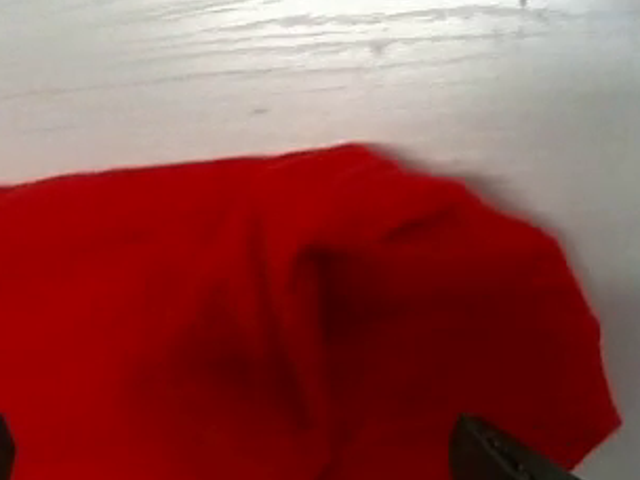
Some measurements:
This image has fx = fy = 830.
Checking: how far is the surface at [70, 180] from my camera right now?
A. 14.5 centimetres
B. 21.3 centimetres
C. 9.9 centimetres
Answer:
B
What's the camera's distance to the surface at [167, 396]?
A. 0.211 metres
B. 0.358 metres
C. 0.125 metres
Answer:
A
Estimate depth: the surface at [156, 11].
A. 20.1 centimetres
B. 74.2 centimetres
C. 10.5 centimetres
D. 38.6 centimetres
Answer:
A
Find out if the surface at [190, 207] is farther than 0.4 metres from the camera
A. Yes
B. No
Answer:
B
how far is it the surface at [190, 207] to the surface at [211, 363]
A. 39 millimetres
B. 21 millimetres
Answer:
A
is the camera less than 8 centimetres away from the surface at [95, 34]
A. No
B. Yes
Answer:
A
